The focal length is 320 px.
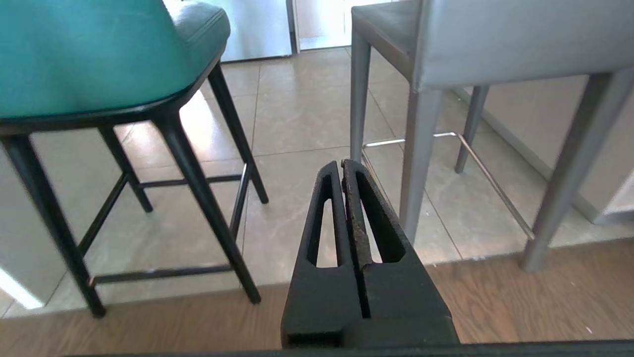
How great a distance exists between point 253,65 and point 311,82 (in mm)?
512

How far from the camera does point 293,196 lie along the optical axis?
1.103 m

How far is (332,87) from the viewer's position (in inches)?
70.13

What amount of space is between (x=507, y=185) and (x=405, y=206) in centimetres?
64.6

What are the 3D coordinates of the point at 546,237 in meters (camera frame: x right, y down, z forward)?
(0.528, 0.129, 0.737)

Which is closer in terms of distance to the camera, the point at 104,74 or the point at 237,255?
the point at 104,74

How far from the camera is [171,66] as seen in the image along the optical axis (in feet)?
1.485

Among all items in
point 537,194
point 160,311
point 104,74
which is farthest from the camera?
point 537,194

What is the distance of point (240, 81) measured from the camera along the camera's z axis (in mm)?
1918

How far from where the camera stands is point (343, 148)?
1315 mm

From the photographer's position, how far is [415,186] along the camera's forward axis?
1.937ft

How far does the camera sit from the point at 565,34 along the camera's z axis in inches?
17.39

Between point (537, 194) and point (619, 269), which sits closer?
point (619, 269)

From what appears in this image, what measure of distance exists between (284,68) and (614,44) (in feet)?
5.856

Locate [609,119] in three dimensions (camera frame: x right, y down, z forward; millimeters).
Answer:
(506, -108, 552)

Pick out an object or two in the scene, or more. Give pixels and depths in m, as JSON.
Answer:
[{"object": "grey stool", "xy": [496, 39], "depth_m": 0.434}, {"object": "wood floor strip", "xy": [519, 297], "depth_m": 0.771}, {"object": "teal stool", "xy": [88, 54], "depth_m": 0.380}]

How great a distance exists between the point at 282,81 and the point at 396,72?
26.43 inches

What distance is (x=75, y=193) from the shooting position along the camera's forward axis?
3.222 ft
